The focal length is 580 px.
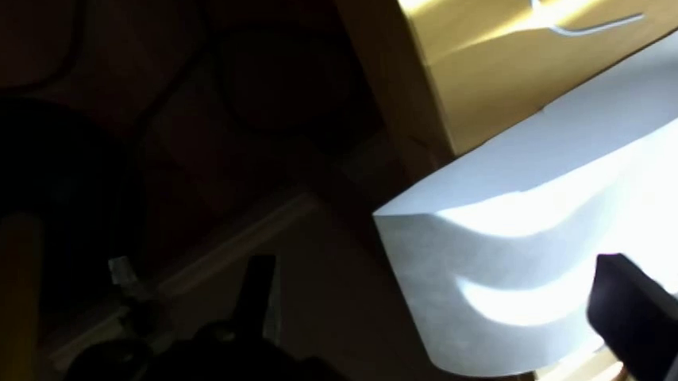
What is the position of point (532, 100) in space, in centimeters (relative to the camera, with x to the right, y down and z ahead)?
(7.0, -3.3, 21.5)

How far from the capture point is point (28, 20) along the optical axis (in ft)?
2.62

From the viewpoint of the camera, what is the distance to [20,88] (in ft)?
2.72

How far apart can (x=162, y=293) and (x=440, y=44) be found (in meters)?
0.90

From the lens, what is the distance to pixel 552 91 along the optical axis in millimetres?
217

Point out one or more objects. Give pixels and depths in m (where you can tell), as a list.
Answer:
- paper [610, 207]: 0.208 m
- thin wire [599, 28]

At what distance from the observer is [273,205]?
1042 millimetres

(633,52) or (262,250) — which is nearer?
(633,52)

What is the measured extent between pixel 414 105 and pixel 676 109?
9.7 centimetres

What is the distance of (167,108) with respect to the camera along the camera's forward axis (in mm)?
925

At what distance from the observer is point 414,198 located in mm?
202

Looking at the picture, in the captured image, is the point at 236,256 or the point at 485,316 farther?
the point at 236,256

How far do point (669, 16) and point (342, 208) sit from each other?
2.020 ft

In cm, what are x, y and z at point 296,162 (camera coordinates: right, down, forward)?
(-7.1, -4.7, 97.0)

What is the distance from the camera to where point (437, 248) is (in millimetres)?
201

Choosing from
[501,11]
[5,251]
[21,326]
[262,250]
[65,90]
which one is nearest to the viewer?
[501,11]

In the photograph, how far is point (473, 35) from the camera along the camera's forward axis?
0.629ft

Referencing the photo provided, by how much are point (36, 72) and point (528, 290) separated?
0.82 meters
